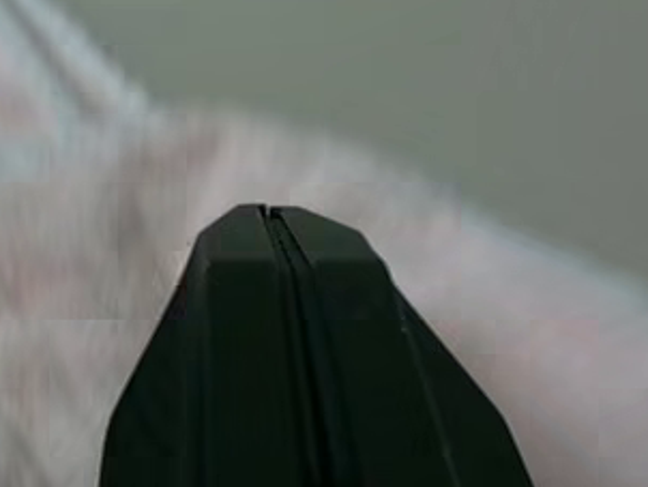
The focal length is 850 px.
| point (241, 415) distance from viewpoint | 6 centimeters. |
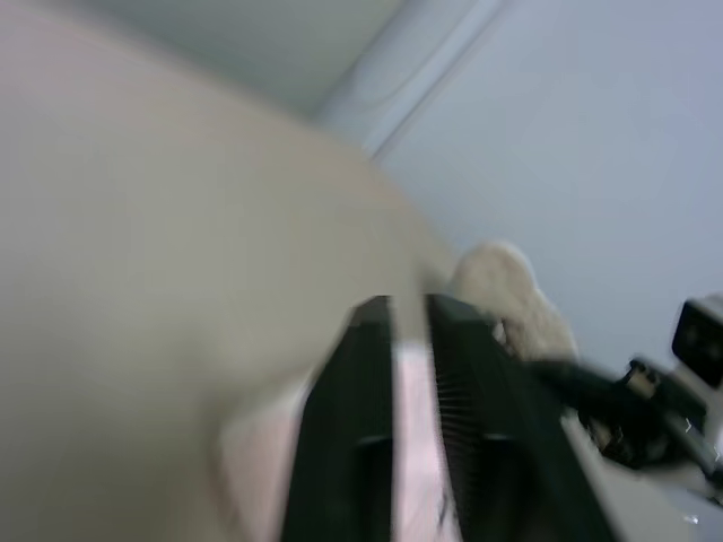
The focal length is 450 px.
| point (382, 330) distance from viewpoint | 8 centimeters. |
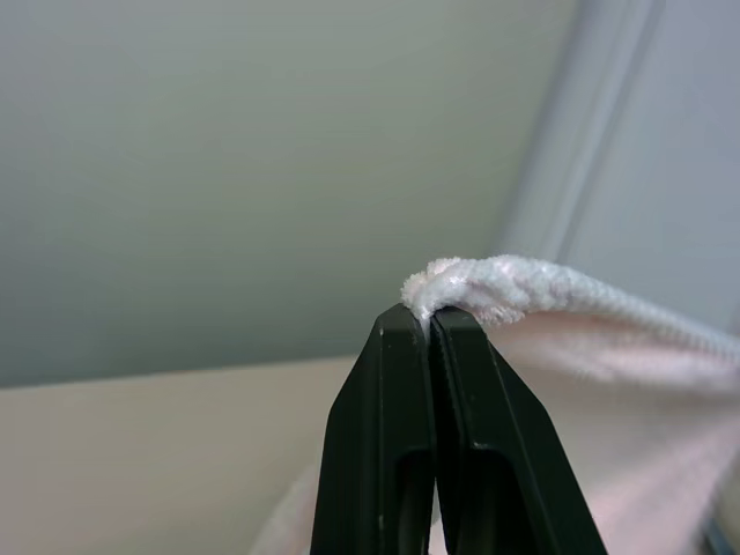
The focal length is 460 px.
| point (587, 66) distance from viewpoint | 79 centimeters. |
